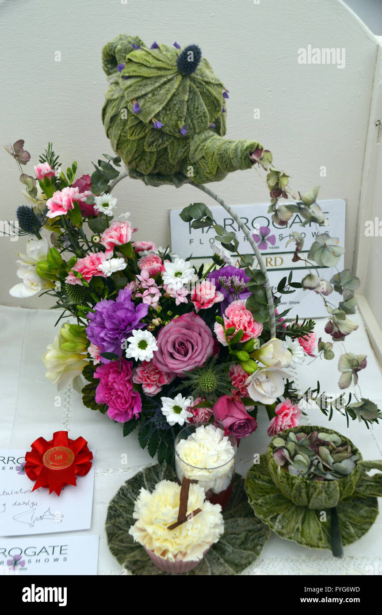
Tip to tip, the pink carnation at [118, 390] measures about 61 mm.
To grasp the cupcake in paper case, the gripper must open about 77 mm.
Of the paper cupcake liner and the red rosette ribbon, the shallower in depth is the paper cupcake liner.
